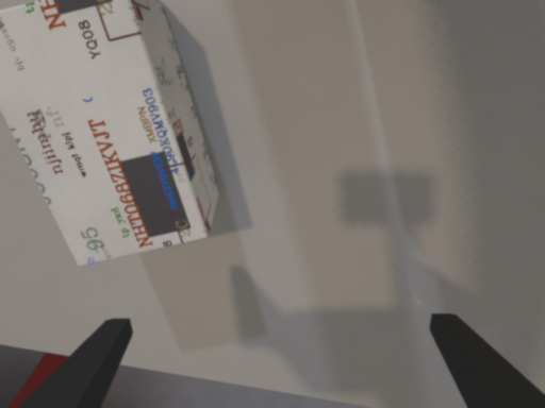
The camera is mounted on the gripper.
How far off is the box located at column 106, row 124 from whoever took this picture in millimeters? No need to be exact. ~135 millimeters
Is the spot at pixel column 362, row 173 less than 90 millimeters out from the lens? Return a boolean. false
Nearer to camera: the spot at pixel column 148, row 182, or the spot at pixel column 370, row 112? the spot at pixel column 148, row 182
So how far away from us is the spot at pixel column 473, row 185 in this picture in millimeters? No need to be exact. ~215 millimeters
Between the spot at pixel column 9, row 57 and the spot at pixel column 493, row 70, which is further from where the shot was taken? the spot at pixel column 493, row 70
